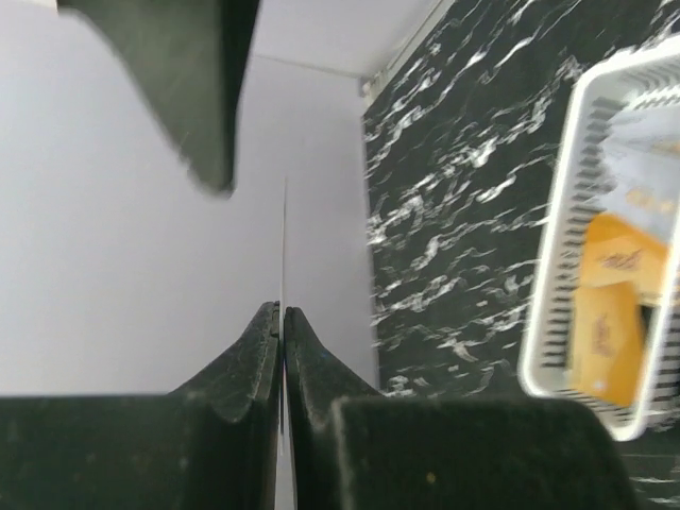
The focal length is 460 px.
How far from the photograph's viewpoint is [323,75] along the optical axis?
0.884 meters

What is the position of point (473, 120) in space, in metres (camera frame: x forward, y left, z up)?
(0.578, -0.159, 0.163)

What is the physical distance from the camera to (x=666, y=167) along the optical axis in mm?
350

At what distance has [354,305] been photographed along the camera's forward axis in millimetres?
764

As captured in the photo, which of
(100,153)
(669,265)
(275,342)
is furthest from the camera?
(100,153)

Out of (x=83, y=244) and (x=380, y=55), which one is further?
(x=380, y=55)

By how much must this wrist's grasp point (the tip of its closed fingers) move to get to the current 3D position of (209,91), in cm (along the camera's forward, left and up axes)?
(-1.6, 1.9, 6.7)

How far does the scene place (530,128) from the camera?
1.615 feet

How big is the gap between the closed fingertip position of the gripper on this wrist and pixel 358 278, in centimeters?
63.6

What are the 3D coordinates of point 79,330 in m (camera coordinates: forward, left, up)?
(0.575, 0.347, -0.101)

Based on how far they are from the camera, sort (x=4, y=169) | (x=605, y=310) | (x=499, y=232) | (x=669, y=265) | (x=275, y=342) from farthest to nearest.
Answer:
(x=4, y=169), (x=499, y=232), (x=605, y=310), (x=669, y=265), (x=275, y=342)

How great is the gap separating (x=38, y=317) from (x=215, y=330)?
0.768 feet

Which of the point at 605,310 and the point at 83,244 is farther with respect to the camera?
the point at 83,244

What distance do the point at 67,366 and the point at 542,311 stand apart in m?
0.553

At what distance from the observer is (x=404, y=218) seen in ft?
2.308

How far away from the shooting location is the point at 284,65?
33.63 inches

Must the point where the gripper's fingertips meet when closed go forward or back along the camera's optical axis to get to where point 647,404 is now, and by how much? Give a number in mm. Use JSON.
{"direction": "forward", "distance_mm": 175}

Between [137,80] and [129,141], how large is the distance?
1.957 feet

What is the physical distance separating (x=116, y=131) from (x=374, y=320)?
50.3 cm

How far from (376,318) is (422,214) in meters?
0.193

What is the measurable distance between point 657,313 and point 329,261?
501mm

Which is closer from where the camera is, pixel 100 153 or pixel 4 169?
pixel 4 169

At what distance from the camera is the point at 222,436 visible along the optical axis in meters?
0.041

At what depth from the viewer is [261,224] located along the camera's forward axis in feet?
2.417

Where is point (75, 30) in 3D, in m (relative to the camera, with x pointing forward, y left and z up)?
(0.684, 0.418, 0.357)

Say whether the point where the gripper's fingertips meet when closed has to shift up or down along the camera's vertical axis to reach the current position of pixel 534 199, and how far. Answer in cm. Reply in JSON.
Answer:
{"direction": "up", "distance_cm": 7.4}

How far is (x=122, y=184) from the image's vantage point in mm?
654
